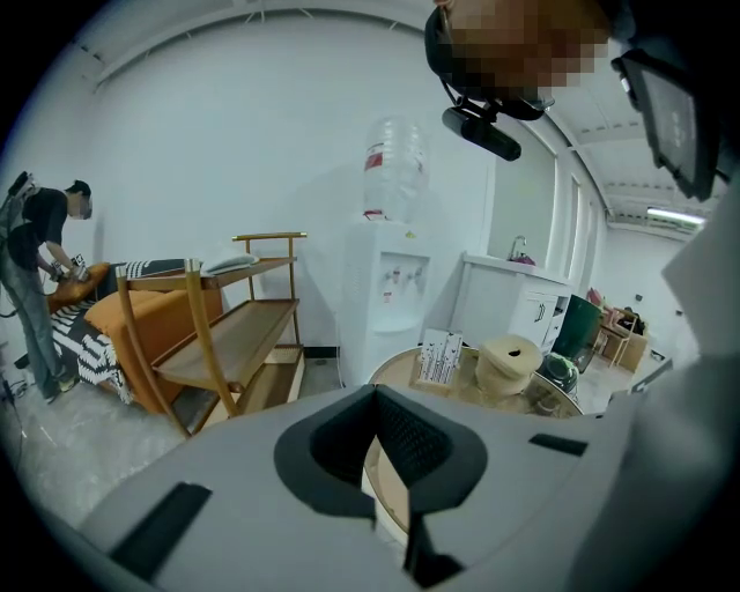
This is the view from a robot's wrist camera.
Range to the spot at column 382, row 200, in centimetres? Its depth is about 61.1 centimeters.
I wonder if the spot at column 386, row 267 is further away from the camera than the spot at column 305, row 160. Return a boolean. False
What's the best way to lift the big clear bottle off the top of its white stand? Hold it firmly with both hands and tip it upright as you lift, since any water left inside could spill.
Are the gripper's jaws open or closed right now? The gripper looks open, with a gap between its two dark jaws.
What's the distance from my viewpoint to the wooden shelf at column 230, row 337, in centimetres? I'd estimate 47.3 centimeters.
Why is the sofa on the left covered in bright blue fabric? The sofa on the left is actually orange, not blue.
